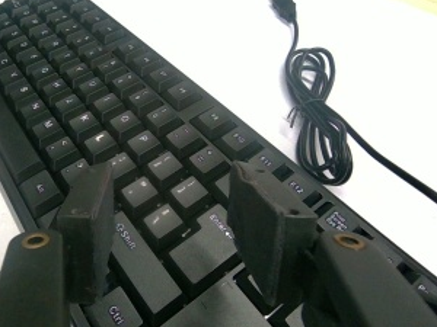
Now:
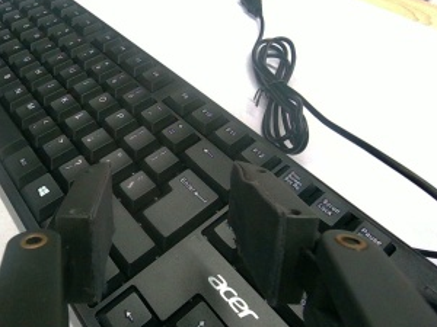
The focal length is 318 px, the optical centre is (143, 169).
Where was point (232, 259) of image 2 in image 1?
[268, 313]
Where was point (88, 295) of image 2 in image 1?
on the gripper
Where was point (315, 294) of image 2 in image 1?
on the gripper
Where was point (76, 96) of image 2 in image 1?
[96, 114]
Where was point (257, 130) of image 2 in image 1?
[291, 155]
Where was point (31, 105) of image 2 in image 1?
[49, 123]
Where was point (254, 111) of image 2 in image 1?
[287, 131]
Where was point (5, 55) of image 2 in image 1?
[22, 65]
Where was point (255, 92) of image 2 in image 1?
[290, 110]
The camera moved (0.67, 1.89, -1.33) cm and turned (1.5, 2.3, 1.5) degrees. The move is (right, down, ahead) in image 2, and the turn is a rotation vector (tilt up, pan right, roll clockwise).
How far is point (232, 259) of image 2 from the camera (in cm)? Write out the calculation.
Same point in image 1: (268, 313)
Lens distortion: small
Corrected for the turn = (268, 313) rotated by (-1.5, -2.3, -1.5) degrees = (259, 318)
Disparity in y = 318 - 259 = 59 px
Pixels from centre = 318 - 169 = 149 px
Depth = (focal length · move down - pixels from centre · move ahead) / disparity = (318 · 1.89 - 149 · (-1.33)) / 59 = (601.02 - (-198.17)) / 59 = 799.19 / 59 = 13.5 cm
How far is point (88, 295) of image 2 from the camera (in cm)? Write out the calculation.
Same point in image 1: it moves with the camera, so can't triangulate
Depth ≈ 7.8 cm
